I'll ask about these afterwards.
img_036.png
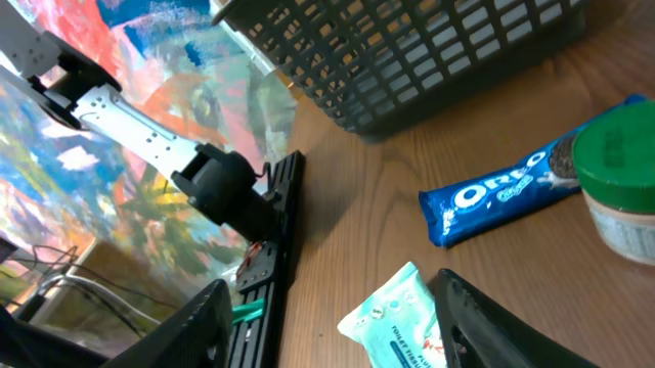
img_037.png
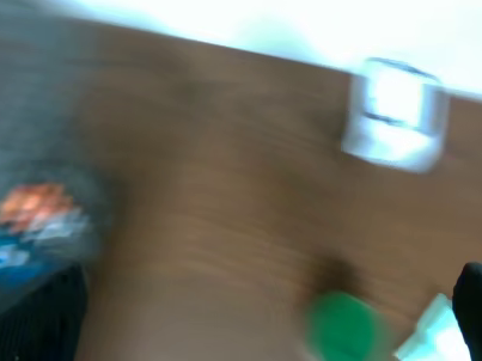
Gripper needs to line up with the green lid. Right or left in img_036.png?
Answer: right
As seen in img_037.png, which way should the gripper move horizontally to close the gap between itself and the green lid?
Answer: right
